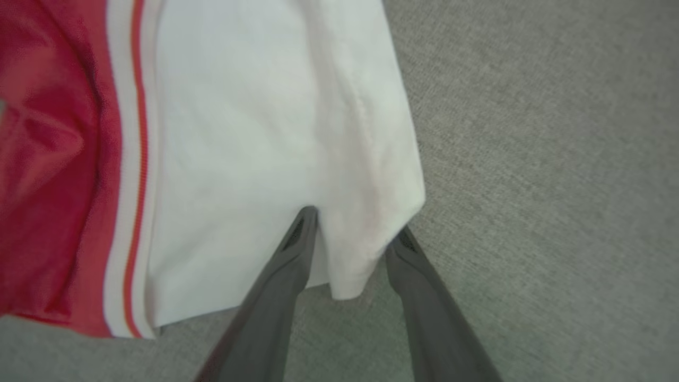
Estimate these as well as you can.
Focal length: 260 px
The distance between the camera and the spot at <450, 173> comes out to 9.6 centimetres.
The z-distance from the camera to the spot at <158, 205> is 10.2 centimetres.
The estimated depth of the spot at <232, 163> from the camera is 10.2 centimetres.
Looking through the camera, the spot at <184, 182> is about 10.2 centimetres away.
The camera sees the spot at <156, 261> at a depth of 9.8 centimetres.
Along the camera's viewing axis, the spot at <479, 222> is 9.6 centimetres out.
The distance from the camera to the spot at <218, 295> is 9.8 centimetres.
